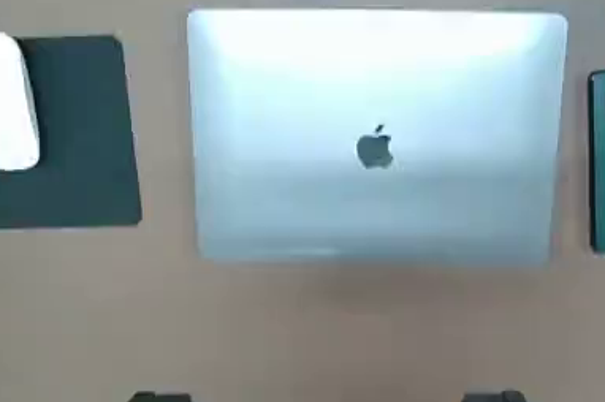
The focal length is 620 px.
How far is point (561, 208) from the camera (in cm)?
53.3
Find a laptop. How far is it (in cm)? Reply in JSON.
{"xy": [363, 135], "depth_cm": 51.4}
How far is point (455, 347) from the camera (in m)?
0.566
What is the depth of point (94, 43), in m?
0.506
